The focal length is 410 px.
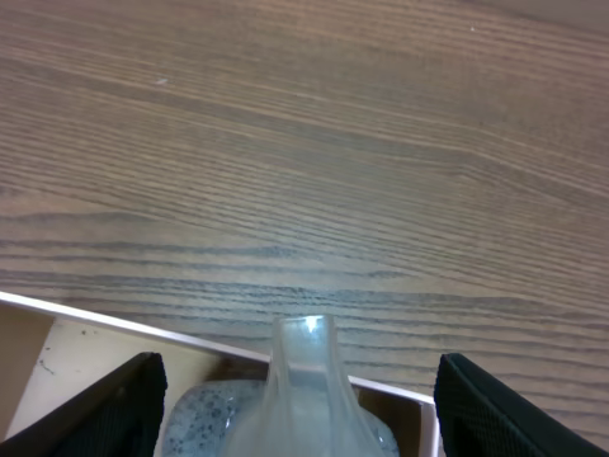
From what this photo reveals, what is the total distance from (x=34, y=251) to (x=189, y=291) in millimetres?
95

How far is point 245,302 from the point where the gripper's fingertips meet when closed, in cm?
15.9

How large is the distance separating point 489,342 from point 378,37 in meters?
0.24

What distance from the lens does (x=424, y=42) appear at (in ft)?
1.10

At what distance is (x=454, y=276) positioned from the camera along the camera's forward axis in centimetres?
27.5

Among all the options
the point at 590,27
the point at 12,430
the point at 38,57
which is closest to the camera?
the point at 12,430

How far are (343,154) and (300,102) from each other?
51 millimetres

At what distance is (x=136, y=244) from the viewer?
25.1 centimetres

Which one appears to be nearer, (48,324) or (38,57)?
(48,324)

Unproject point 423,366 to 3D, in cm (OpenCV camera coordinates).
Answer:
(7.3, 8.4, 25.4)

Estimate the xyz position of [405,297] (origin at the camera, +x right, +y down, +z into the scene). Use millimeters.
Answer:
(64, 44, 265)

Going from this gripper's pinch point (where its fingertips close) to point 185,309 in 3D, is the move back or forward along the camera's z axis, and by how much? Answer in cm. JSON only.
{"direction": "forward", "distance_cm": 14.9}

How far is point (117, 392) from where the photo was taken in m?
0.07

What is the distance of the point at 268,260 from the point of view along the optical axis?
0.26 m

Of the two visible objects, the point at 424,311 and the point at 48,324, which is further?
the point at 424,311

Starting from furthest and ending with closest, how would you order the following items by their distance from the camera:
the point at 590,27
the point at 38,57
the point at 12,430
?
the point at 590,27
the point at 38,57
the point at 12,430

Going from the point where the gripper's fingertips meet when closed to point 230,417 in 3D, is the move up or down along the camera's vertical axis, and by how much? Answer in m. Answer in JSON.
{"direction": "down", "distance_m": 0.027}

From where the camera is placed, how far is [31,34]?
0.940ft

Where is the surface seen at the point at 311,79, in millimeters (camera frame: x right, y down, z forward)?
(5, -112, 308)

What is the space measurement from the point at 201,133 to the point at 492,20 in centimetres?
26.7

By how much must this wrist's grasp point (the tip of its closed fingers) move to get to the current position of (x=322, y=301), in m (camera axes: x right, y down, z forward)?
(0.014, 0.011, 0.162)

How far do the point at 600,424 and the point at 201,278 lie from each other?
0.860 ft

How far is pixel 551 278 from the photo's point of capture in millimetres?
284

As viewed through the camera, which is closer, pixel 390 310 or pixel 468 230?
pixel 390 310

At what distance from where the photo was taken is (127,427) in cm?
7.8

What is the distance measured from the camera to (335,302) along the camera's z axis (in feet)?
0.85

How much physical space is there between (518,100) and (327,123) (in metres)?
0.16
